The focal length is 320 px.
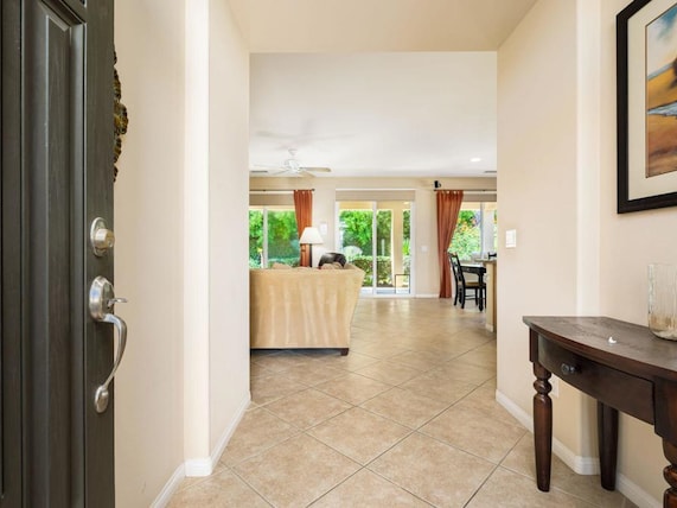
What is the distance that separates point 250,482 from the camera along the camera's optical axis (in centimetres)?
143

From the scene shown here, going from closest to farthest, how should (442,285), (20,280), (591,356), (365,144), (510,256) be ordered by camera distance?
(20,280)
(591,356)
(510,256)
(365,144)
(442,285)

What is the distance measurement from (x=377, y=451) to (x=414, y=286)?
5.67m

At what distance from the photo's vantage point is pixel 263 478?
4.76 feet

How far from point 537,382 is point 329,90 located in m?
3.12

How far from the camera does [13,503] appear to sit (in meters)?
0.45

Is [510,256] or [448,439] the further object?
[510,256]

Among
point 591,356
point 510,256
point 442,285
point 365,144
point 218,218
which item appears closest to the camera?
point 591,356

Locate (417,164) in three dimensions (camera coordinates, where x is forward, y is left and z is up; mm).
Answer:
(6109, -1498, 1694)

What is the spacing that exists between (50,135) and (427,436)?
2.00 metres

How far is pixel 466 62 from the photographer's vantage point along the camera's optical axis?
9.32 ft

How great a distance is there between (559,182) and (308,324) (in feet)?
7.69

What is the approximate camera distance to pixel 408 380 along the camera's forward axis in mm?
2568

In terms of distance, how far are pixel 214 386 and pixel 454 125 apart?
4.13 meters

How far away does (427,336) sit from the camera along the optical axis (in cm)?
389

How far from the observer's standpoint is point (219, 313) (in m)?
1.66

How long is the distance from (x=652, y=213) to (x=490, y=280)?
3075 mm

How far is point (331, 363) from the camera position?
297 cm

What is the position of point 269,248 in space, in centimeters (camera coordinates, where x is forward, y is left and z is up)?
(728, 156, 12)

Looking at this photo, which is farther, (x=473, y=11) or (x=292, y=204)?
(x=292, y=204)

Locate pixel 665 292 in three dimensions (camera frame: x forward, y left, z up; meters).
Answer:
(1.07, -1.07, -0.13)

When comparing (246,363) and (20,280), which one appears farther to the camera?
(246,363)

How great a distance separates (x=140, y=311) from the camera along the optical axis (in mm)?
1132
